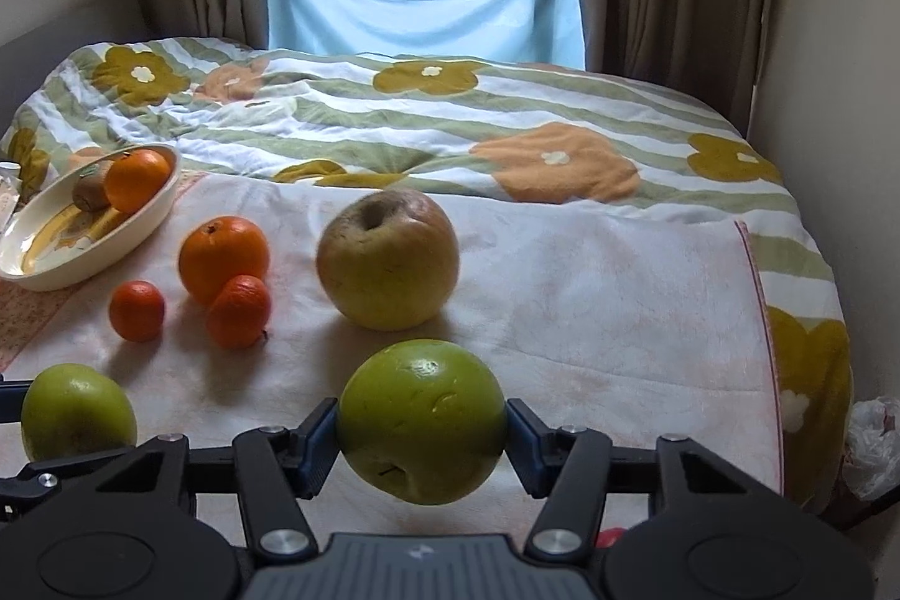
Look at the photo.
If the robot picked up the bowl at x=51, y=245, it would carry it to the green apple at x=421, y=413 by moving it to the right in the frame.
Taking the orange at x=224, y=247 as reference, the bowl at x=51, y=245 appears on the left side in the photo.
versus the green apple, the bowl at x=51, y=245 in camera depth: farther
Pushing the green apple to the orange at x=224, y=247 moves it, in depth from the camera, farther
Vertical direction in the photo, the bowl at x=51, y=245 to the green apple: down.
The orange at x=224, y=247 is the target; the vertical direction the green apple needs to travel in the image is up.
